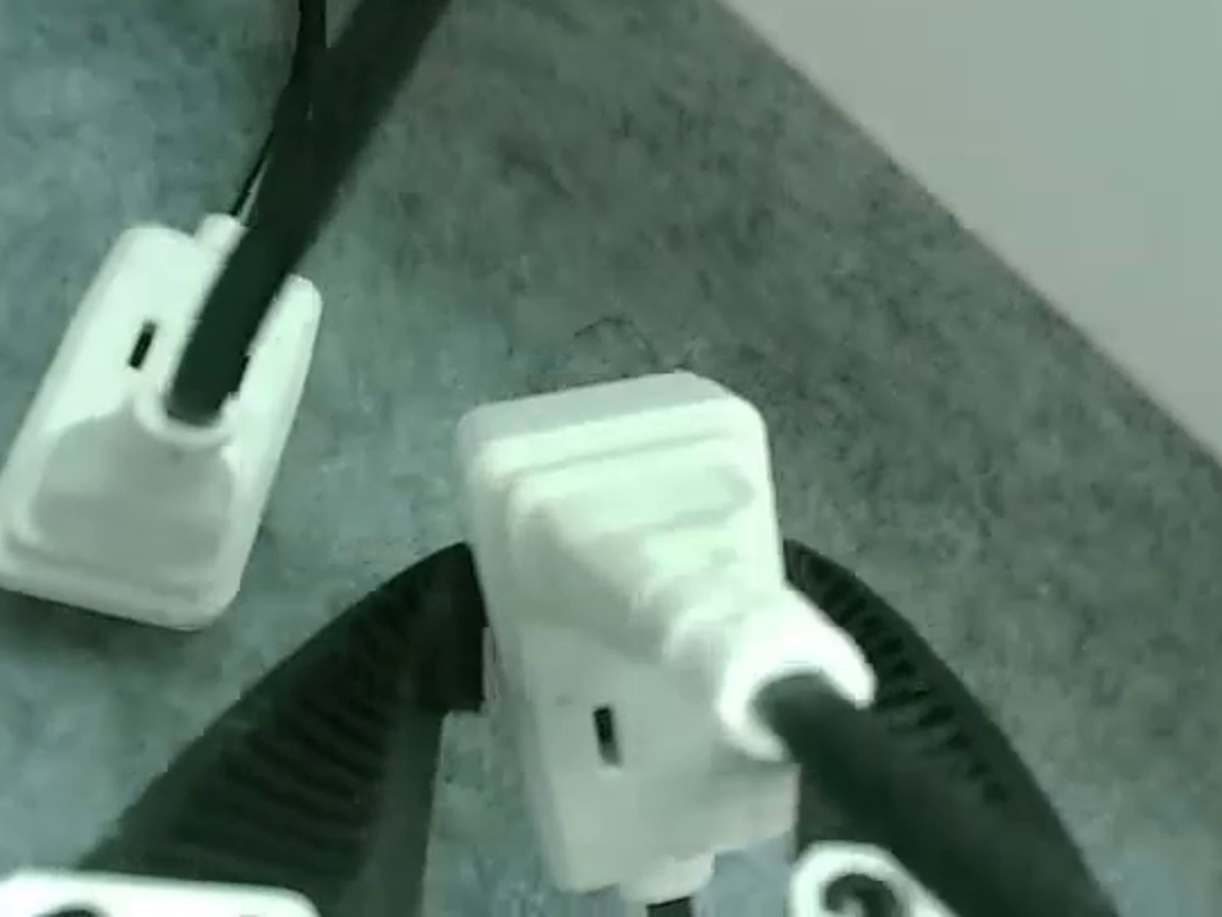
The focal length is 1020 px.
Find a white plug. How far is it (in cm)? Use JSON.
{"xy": [125, 510], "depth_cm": 12.9}
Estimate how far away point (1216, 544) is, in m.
0.256
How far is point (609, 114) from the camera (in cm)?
20.8
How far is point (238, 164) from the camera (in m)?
0.169
